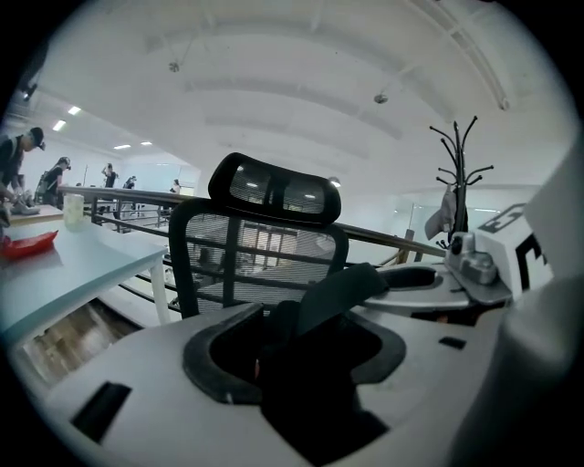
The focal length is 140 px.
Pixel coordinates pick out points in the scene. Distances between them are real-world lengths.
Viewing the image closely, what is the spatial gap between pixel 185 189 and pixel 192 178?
50.9cm

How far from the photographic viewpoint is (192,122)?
2662mm

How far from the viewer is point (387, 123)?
7.202 ft

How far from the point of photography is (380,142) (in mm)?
2852

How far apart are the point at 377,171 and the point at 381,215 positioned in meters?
1.458

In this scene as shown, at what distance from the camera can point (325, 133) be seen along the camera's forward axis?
3124 mm

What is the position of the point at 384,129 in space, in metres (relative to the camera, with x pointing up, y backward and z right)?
(2.421, -2.400, 2.109)

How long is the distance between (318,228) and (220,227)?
280 mm

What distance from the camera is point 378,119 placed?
2.209 meters

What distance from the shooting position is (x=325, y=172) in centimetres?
472.2

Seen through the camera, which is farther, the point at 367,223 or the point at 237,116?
the point at 367,223

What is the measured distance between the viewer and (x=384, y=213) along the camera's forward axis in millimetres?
4017

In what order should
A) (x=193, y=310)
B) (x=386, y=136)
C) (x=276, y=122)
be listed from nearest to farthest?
(x=193, y=310) → (x=386, y=136) → (x=276, y=122)

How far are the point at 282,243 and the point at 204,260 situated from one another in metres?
0.209

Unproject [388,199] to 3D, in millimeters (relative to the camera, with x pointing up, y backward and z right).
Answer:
(1101, -3836, 3017)

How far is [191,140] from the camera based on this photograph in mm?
3318

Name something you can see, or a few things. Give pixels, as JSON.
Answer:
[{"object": "bag", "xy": [314, 360]}]

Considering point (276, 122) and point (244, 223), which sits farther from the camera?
point (276, 122)
